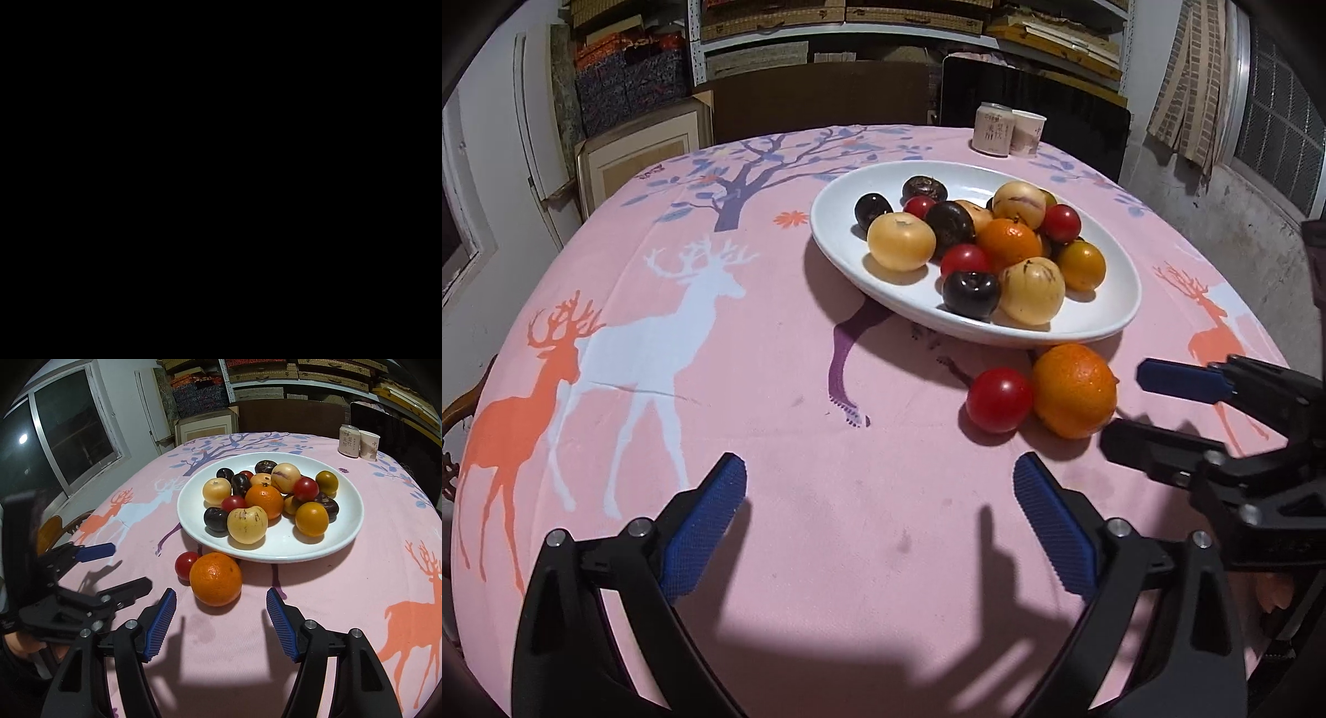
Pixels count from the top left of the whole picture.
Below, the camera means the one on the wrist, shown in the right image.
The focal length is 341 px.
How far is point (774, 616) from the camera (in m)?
0.099
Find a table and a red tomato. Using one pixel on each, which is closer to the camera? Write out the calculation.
Table: at (783, 387), depth ≈ 16.9 cm
Red tomato: at (998, 399), depth ≈ 14.0 cm
Compare the depths: 14.0 < 16.9
Closer to the camera: red tomato
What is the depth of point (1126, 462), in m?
0.100
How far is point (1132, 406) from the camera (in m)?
0.167
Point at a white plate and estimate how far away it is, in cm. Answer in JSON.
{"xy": [1116, 275], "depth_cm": 21.7}
